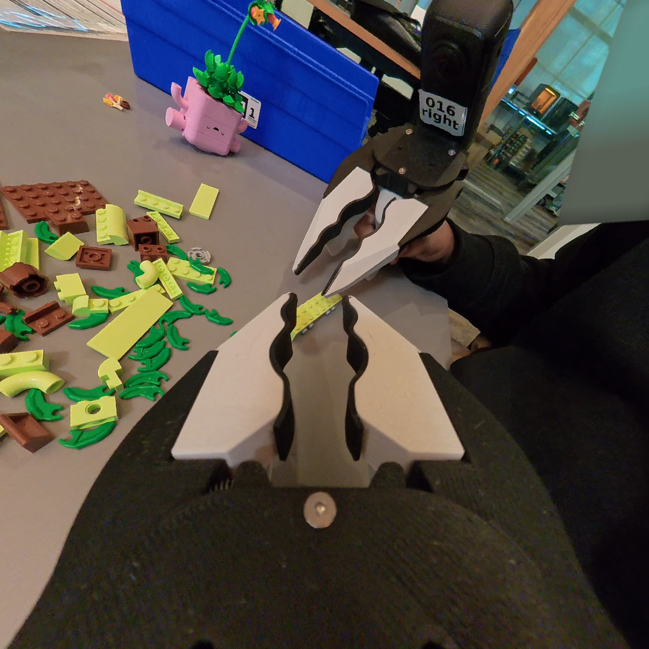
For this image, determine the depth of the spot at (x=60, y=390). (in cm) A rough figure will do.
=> 13
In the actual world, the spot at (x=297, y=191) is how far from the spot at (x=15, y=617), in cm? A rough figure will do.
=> 36
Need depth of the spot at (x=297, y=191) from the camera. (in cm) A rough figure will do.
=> 33
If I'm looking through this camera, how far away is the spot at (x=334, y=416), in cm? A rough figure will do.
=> 18
